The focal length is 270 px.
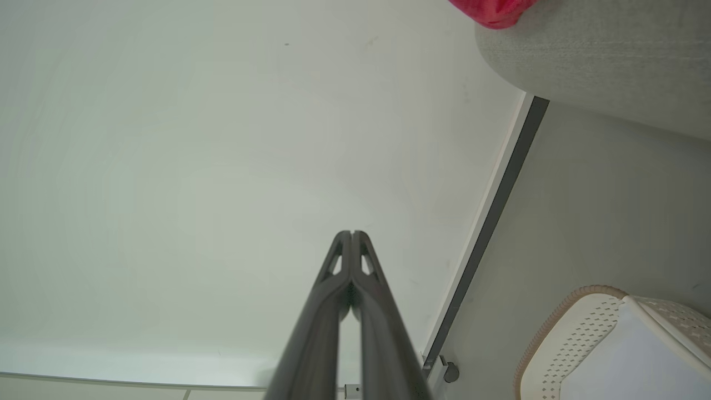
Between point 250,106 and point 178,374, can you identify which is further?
point 178,374

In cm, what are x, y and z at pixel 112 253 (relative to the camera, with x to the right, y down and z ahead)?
(-67.5, 9.0, 74.4)

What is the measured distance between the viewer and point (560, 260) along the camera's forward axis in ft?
1.866

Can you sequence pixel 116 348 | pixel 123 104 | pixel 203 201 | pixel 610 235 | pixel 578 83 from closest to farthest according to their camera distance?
1. pixel 578 83
2. pixel 610 235
3. pixel 123 104
4. pixel 203 201
5. pixel 116 348

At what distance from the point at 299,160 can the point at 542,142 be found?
57.6 centimetres

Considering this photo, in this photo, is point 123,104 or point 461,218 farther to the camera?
point 461,218

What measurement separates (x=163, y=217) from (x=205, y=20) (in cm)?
47.3

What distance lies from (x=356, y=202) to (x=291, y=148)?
20.9cm

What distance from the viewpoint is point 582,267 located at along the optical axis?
1.696 feet

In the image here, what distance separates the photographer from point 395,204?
72.8cm

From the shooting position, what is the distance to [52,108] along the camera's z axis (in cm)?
54.3

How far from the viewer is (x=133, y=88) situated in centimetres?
54.3

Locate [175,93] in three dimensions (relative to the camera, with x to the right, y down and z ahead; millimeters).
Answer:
(-371, -265, 556)

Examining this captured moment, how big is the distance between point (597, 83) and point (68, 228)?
3.513 ft

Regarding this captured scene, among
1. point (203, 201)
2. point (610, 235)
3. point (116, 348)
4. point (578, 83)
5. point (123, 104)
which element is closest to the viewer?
point (578, 83)

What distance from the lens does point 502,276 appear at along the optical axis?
0.748 metres

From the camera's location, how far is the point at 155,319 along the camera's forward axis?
2.928ft

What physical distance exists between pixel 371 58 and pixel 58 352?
1.453m

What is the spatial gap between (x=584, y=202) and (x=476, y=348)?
547mm

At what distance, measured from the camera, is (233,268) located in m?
0.808

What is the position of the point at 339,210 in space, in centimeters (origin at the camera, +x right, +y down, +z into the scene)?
(-4.0, -2.8, 72.7)

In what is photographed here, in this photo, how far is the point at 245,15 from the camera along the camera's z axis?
49.6 centimetres
